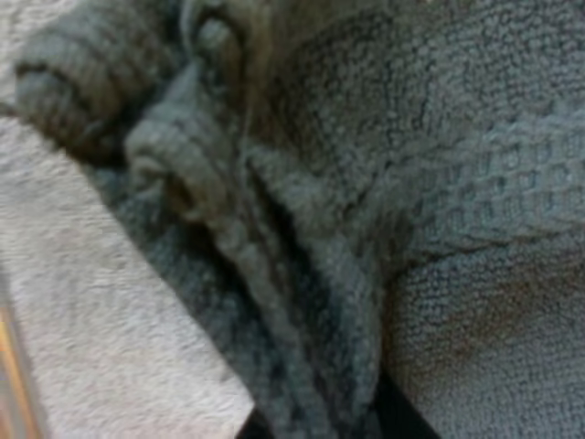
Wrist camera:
Input: Length of the straight line joining the point at (418, 120) and the point at (426, 159), in inches?
Output: 0.3
Input: Length of the straight line joining the point at (329, 114) and the point at (381, 107), in inches?
Output: 0.4
Input: Length of the straight line joining the point at (412, 108) and the point at (468, 111), in inches?
Output: 0.4
Input: Please report the distance between the lens and the point at (347, 133). [inches]
Output: 4.4
